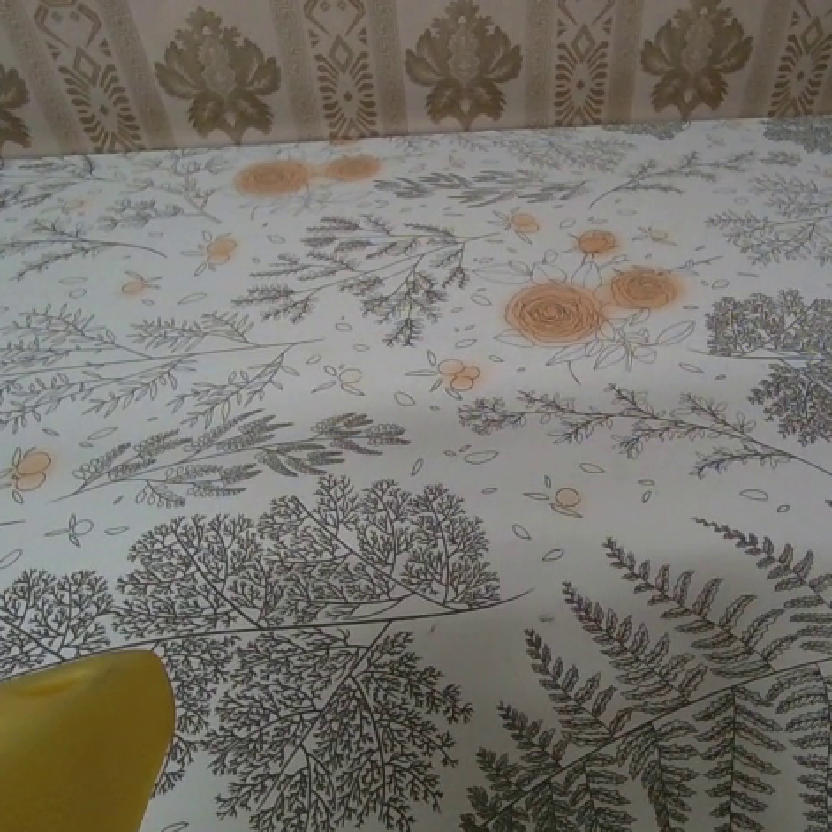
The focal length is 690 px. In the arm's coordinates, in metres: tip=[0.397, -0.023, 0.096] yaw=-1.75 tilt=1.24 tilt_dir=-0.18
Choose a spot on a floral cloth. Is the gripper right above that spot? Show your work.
Floral cloth: at (509, 470)
Where the gripper would land: below the picture
Error right in the picture ≈ 0.000 m
Error up in the picture ≈ 0.107 m
Picture right, in the arm's axes = (cos(yaw), sin(yaw)) = (cos(-1.75), sin(-1.75)) = (-0.178, -0.984)
Picture up, in the arm's axes = (-sin(yaw), cos(yaw)) = (0.984, -0.178)
Move = error right * picture right + error up * picture up = 0.000 * (-0.178, -0.984) + 0.107 * (0.984, -0.178) = (0.105, -0.019) m
Goal = tip + move = (0.397, -0.023) + (0.105, -0.019) = (0.502, -0.042) m
Distance to move = sqrt(0.105^2 + (-0.019)^2) = 0.107 m
Lined up (within 0.02 m)? 0.107 >= 0.02, so no
